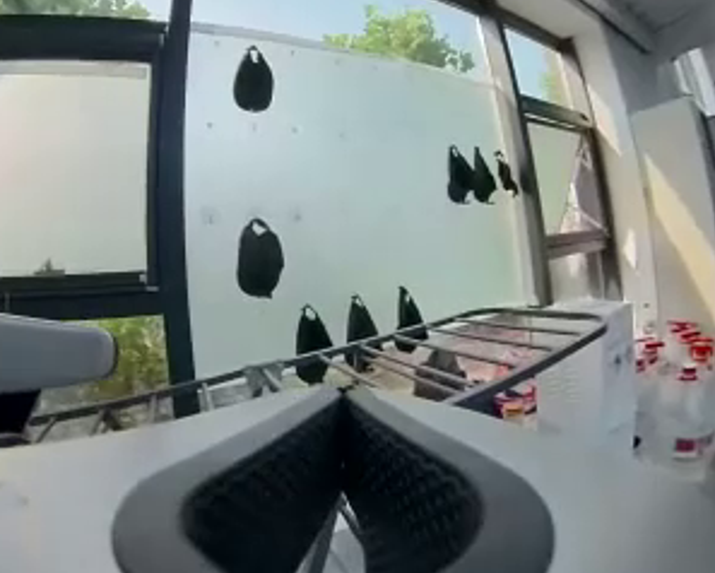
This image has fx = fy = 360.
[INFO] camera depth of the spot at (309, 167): 1.24 m
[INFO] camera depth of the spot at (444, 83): 1.55 m
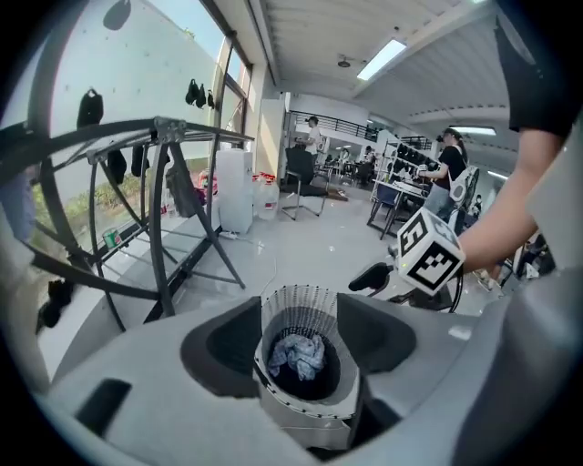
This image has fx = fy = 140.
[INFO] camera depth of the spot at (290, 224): 1.79 m
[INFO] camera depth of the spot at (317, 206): 2.58 m
